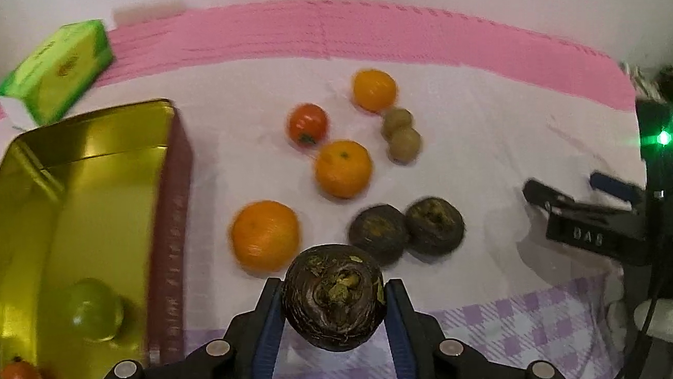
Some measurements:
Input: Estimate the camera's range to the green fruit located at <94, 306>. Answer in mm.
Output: 127 mm.
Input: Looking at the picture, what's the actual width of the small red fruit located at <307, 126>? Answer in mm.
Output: 28 mm.
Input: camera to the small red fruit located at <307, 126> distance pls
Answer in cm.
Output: 21.4 cm.
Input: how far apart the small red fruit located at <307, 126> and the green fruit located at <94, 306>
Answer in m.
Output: 0.176 m.
